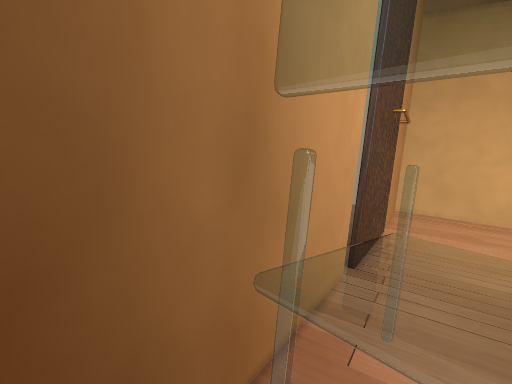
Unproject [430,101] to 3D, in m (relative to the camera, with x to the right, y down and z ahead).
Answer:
(2.594, -1.346, 4.264)

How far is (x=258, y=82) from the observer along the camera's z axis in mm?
620

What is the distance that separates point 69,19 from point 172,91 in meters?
0.148

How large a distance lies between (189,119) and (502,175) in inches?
191.17

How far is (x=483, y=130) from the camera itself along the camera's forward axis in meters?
3.963

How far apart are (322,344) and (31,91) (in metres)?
1.045

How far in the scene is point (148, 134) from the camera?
1.312 ft

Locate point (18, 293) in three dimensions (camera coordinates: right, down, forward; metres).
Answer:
(-0.243, 0.104, 0.293)

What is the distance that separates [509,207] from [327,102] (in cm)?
428.6

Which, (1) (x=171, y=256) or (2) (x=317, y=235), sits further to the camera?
(2) (x=317, y=235)

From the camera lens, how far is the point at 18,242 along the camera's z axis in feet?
0.942

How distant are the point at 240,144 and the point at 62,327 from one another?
1.354 feet

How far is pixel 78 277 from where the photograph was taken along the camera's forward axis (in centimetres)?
34.3

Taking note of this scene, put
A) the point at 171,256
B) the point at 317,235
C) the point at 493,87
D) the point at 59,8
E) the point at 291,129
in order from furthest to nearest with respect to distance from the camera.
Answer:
the point at 493,87 > the point at 317,235 > the point at 291,129 > the point at 171,256 > the point at 59,8

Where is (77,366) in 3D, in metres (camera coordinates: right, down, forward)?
(-0.222, 0.217, 0.357)

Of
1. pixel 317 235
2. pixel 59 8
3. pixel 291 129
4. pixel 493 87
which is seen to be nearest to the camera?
pixel 59 8

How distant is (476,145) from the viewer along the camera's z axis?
13.159ft

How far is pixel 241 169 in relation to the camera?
0.609 meters

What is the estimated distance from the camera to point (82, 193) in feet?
1.096

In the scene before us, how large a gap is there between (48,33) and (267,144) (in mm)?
470

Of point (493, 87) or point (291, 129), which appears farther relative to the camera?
point (493, 87)

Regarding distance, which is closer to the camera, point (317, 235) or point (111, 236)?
point (111, 236)

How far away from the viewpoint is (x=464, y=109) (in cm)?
406.0
